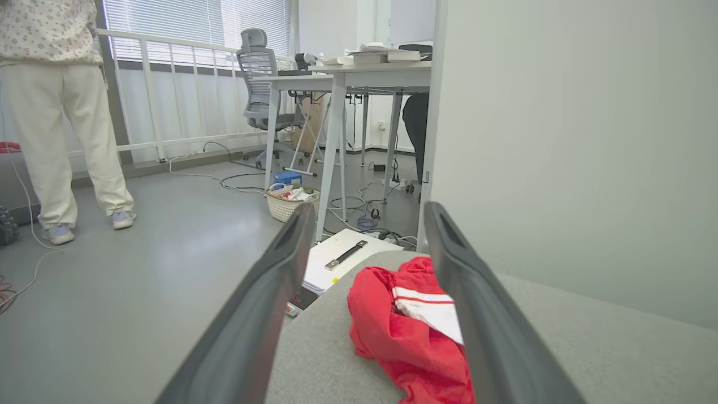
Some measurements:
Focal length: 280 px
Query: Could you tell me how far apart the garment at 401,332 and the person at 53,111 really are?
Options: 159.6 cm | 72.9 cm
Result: 159.6 cm
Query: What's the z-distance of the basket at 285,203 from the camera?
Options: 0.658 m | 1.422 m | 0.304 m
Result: 1.422 m
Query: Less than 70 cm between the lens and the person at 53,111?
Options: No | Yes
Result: No
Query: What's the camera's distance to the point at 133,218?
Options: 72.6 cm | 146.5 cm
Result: 146.5 cm
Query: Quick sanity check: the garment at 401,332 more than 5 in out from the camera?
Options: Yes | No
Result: Yes
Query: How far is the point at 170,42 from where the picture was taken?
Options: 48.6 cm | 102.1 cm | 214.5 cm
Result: 214.5 cm
